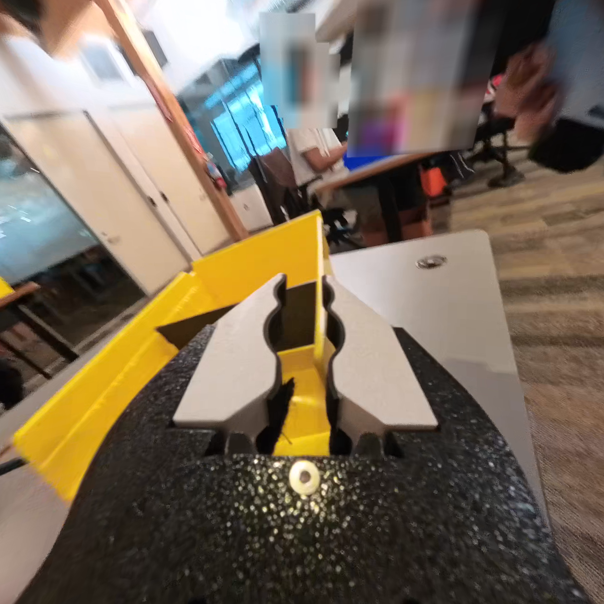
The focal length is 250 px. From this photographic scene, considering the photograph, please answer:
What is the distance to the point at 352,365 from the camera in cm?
7.9

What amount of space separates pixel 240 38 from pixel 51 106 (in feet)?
9.343

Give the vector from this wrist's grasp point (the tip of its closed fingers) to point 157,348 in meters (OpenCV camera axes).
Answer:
(-0.155, 0.065, 0.120)

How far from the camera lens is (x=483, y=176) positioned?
2.479m

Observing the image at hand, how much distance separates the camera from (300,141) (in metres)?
1.744

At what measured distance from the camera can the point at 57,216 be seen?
309.0 centimetres

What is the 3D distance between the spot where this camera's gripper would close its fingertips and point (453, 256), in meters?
0.251

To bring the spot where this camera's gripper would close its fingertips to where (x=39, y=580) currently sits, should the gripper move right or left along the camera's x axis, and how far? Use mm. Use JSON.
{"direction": "left", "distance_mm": 43}

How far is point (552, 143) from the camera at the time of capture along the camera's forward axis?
0.141m

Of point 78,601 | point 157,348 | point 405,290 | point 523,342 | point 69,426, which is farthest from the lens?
point 523,342

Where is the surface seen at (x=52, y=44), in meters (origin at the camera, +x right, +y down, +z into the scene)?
(-2.916, -3.008, 2.961)

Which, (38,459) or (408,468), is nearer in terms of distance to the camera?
(408,468)

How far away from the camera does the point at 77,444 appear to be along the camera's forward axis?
0.185 meters

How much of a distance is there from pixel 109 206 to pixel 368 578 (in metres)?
4.611

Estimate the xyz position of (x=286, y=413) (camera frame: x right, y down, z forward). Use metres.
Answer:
(-0.012, 0.090, 0.204)

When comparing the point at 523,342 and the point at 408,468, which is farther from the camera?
the point at 523,342

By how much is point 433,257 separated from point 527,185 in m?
2.467

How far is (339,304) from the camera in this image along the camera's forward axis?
0.353 ft

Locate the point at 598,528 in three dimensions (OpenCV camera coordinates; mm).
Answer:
(639, 488, 546)

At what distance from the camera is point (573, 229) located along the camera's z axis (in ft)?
4.492

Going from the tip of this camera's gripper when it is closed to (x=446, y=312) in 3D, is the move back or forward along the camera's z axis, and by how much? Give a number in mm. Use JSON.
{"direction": "forward", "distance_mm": 91}

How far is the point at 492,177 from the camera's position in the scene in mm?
2375

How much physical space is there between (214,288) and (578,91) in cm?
39.0

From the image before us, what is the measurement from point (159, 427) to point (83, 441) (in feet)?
0.637

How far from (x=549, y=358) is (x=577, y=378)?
0.093m

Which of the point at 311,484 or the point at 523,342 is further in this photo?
the point at 523,342

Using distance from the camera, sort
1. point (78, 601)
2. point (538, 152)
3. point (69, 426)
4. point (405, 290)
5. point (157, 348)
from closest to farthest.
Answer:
point (78, 601) → point (538, 152) → point (69, 426) → point (157, 348) → point (405, 290)
